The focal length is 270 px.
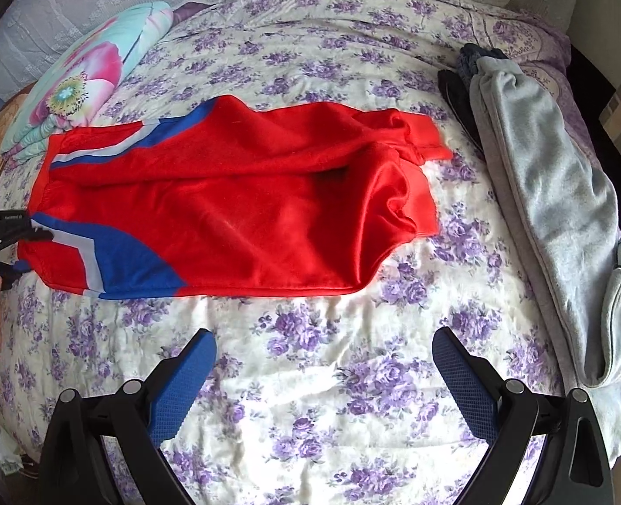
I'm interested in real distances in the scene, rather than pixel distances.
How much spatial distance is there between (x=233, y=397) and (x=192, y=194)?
0.199 m

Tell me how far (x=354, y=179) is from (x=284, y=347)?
0.156 m

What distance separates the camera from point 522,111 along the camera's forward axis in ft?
0.771

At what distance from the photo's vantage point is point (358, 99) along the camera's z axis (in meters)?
0.315

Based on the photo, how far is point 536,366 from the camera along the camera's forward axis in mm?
180

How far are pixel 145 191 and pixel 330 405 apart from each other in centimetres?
29.7

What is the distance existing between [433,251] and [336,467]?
21.6 cm

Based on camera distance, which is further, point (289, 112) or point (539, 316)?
point (289, 112)

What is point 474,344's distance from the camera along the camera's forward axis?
0.201 m

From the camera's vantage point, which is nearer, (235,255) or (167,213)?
(235,255)

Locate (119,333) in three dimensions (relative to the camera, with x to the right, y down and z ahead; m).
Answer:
(-0.196, 0.081, 0.214)

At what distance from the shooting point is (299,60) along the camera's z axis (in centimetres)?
36.6

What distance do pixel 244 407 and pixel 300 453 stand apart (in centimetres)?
6.0

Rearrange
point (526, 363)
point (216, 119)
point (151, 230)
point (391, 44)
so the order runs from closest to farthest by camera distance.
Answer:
1. point (526, 363)
2. point (151, 230)
3. point (216, 119)
4. point (391, 44)

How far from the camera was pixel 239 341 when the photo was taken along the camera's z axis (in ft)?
0.693

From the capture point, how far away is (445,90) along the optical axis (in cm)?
33.2

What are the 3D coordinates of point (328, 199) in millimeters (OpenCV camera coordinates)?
(17, -50, 253)

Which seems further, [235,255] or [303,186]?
[303,186]

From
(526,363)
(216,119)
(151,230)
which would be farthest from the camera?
(216,119)

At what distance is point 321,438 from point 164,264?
0.212 metres

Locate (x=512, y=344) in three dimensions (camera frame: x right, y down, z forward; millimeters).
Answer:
(194, 89, 194)

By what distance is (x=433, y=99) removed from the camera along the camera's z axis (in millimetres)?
322

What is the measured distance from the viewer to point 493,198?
0.836 feet
